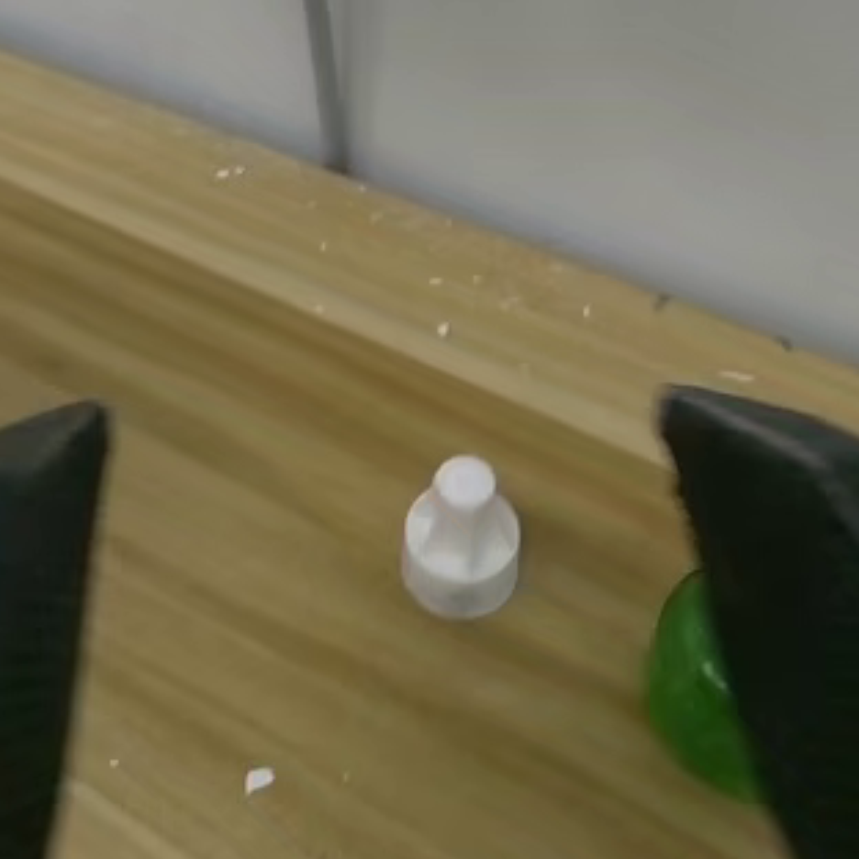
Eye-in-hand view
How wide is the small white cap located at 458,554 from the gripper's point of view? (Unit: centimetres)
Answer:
2.5 cm
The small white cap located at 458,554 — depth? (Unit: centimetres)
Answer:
24.0 cm
